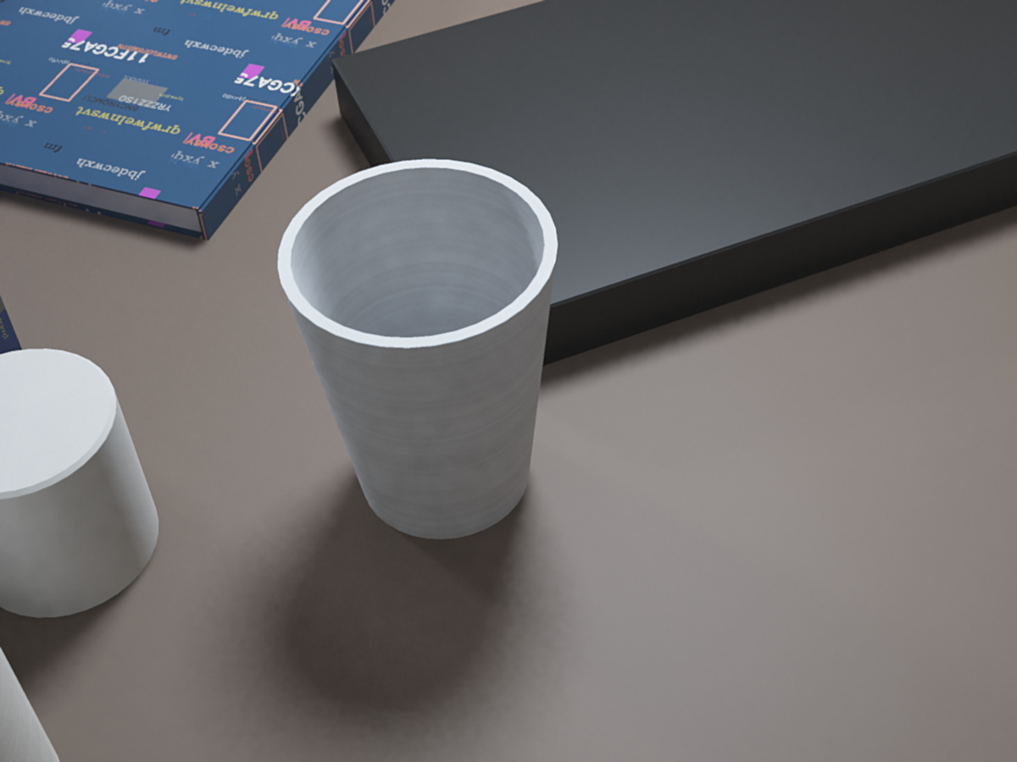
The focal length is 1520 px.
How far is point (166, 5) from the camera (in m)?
0.57
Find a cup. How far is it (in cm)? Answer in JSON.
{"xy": [424, 278], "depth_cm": 40.6}
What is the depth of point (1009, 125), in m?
0.48
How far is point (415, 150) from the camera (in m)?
0.48
